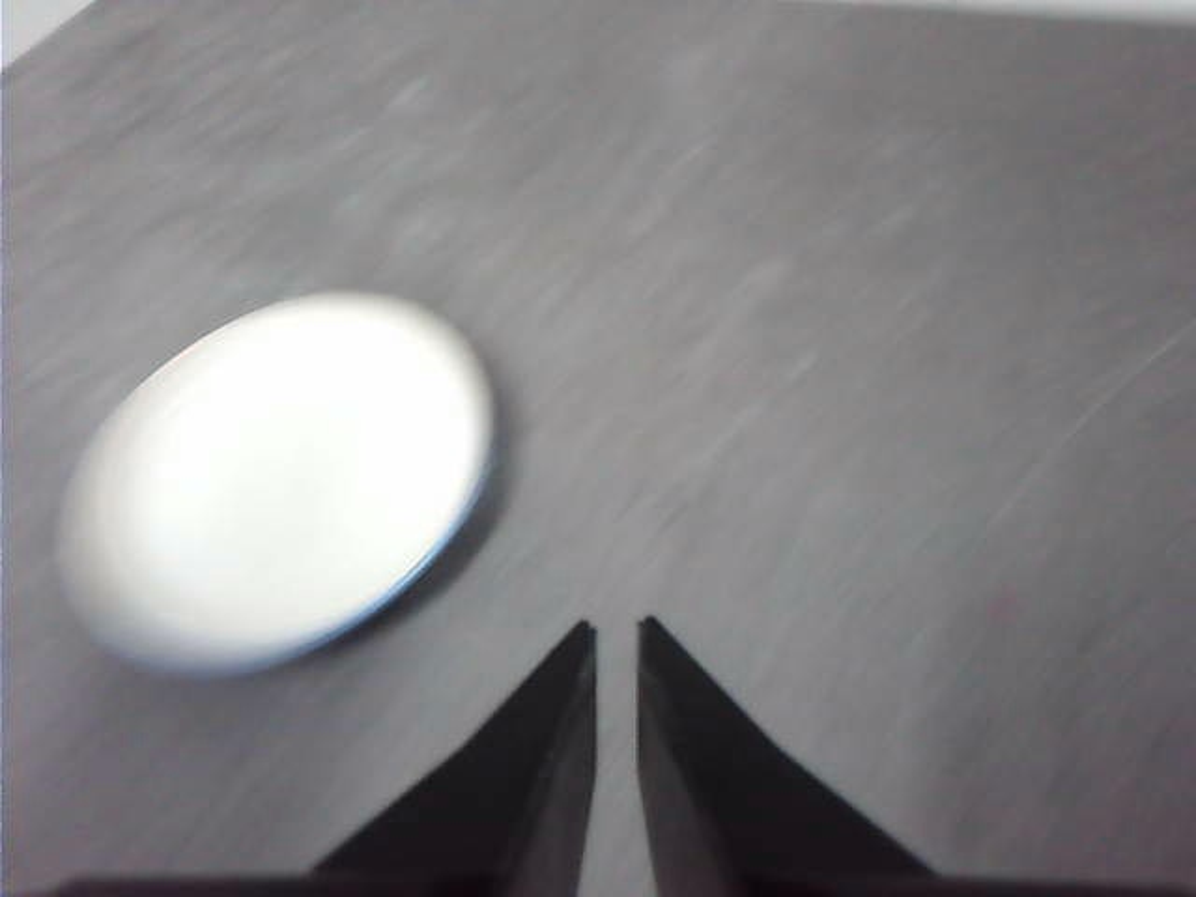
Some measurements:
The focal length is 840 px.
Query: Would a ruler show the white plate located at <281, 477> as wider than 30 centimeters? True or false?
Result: false
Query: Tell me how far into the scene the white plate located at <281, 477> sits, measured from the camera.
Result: 45.5 centimeters
